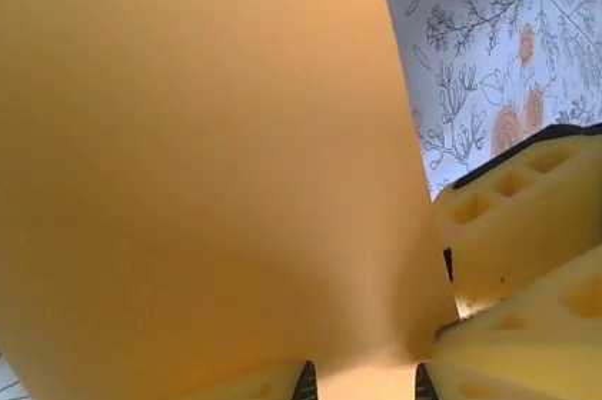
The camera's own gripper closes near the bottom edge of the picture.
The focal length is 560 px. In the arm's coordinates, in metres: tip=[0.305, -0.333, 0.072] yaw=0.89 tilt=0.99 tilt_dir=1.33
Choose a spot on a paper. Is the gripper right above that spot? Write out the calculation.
Paper: at (182, 155)
Going straight down, the gripper lands at: (334, 375)
Offset right in the picture ~ -0.024 m
Offset up in the picture ~ 0.040 m
Picture right, in the arm's axes = (cos(yaw), sin(yaw)) = (cos(0.89), sin(0.89)) = (0.629, 0.777)
Picture up, in the arm's axes = (-sin(yaw), cos(yaw)) = (-0.777, 0.629)
Move = offset right * picture right + offset up * picture up = -0.024 * (0.629, 0.777) + 0.040 * (-0.777, 0.629) = (-0.046, 0.007) m
New position = tip + move = (0.305, -0.333) + (-0.046, 0.007) = (0.259, -0.326) m
Distance to move = sqrt((-0.046)**2 + 0.007**2) = 0.047 m
Lined up (within 0.02 m)? 0.047 >= 0.02, so no
